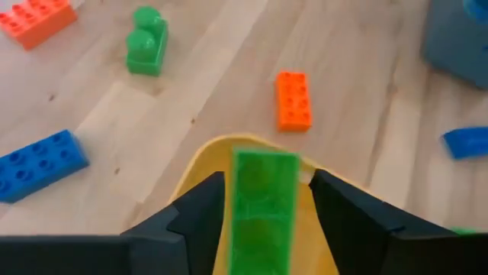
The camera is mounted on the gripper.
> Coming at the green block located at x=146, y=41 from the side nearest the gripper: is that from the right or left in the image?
right
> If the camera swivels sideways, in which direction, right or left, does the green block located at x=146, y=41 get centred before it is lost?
left
